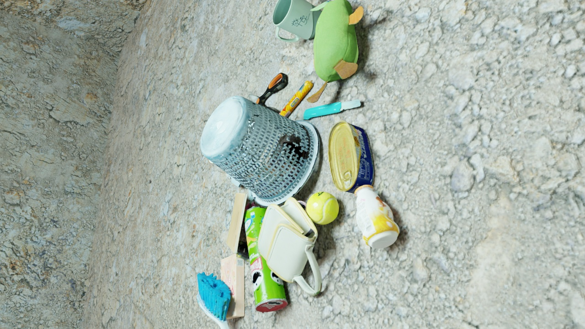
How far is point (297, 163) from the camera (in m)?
0.99
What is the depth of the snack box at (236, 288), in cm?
109.3
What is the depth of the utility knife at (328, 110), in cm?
93.0
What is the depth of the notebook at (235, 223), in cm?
109.6
